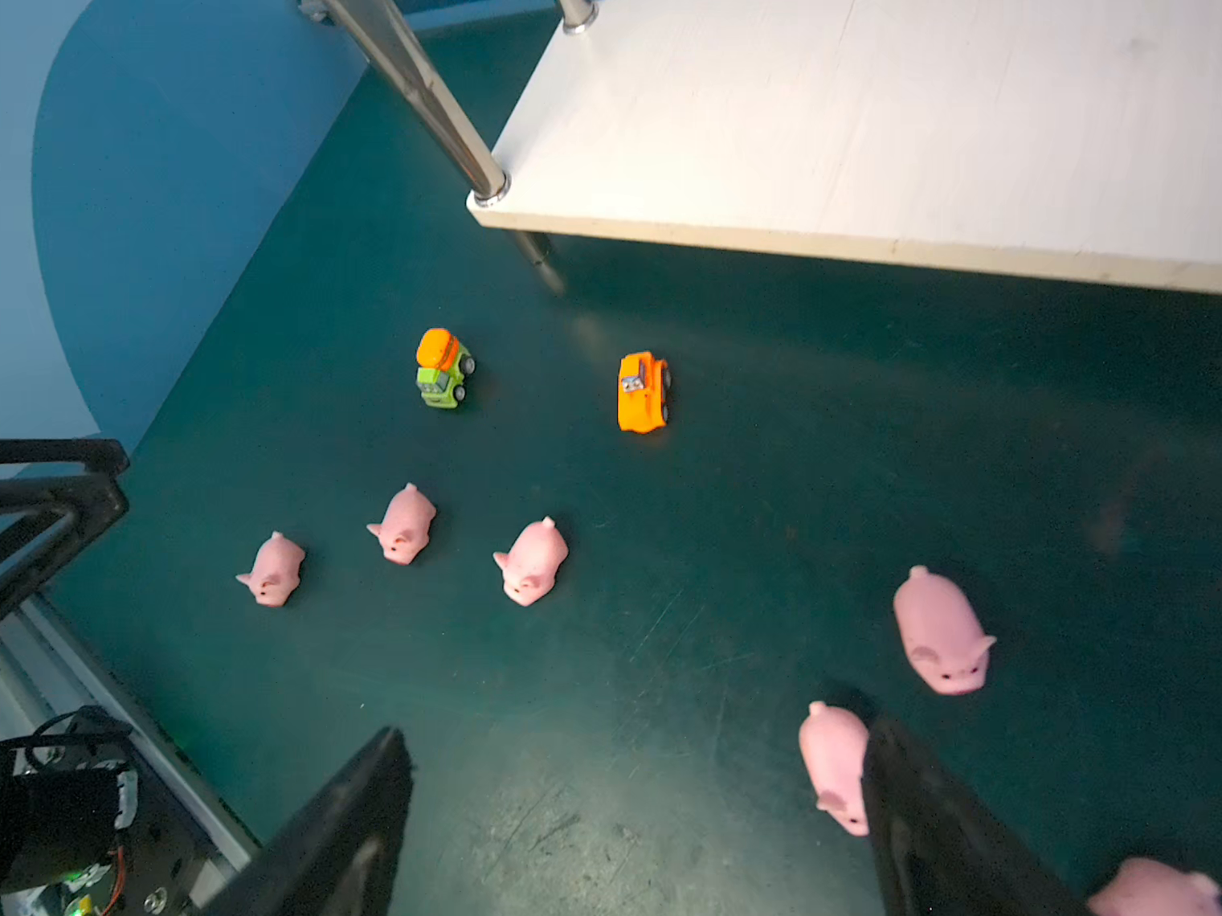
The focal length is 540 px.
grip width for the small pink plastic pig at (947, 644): 3.2 cm
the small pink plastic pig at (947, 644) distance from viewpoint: 23.0 cm
